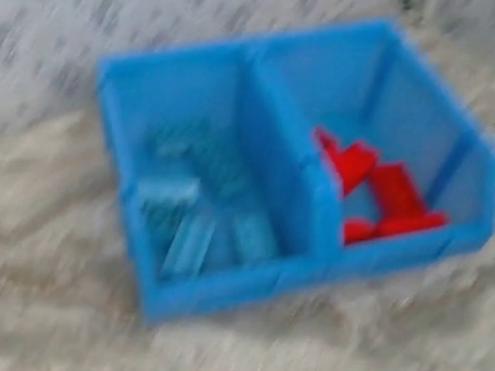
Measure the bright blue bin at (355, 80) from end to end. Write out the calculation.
Physical size ≈ 30.6 cm
Opposite edges: (119, 192), (474, 121)
Size in pixels = √((474 − 119)² + (192 − 121)²) = 362 px
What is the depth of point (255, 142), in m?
0.521
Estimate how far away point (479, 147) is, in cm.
43.2
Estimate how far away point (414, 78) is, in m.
0.503
